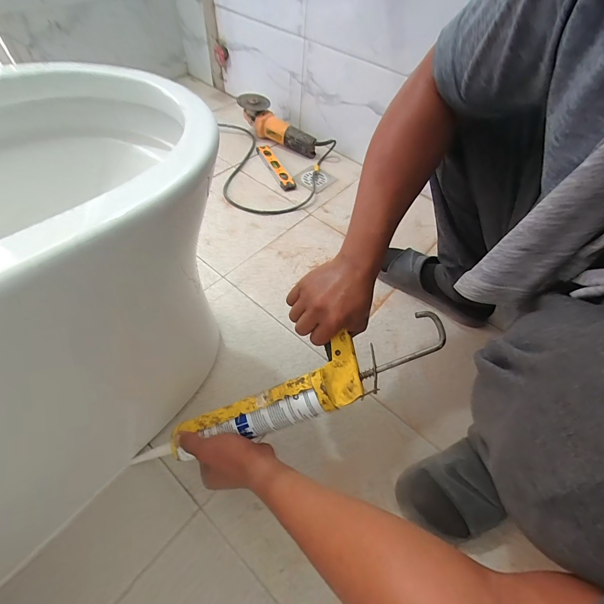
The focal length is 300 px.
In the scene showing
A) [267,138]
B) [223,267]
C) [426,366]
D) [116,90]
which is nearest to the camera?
[116,90]

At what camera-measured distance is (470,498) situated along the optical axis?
41.3cm

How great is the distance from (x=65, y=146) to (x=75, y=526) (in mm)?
506

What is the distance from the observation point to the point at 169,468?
0.459 metres

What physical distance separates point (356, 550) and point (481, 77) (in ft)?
1.464

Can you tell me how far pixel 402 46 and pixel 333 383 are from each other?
0.835 m

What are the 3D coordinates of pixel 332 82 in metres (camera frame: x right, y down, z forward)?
(0.087, -0.633, 0.877)

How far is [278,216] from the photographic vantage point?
802mm

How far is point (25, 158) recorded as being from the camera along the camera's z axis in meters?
0.385

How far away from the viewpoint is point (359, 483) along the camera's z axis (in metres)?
0.468

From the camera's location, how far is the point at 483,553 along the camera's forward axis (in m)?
0.424

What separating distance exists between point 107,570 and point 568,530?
0.510 m

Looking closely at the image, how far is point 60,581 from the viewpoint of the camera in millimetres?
384

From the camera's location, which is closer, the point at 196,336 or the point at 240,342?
the point at 196,336

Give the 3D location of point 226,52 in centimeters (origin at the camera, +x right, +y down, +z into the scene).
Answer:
(-28.5, -93.9, 114.7)

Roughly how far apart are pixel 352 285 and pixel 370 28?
73.4 cm

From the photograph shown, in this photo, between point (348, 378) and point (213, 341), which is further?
point (213, 341)

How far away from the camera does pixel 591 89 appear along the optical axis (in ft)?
0.718

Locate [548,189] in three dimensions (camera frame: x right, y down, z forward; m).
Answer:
(0.218, -0.100, 0.269)

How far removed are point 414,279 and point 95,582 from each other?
0.691 meters

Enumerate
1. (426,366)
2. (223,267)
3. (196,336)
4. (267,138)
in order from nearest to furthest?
(196,336) → (426,366) → (223,267) → (267,138)

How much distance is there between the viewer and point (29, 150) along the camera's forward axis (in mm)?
383

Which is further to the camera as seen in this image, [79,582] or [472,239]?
[472,239]
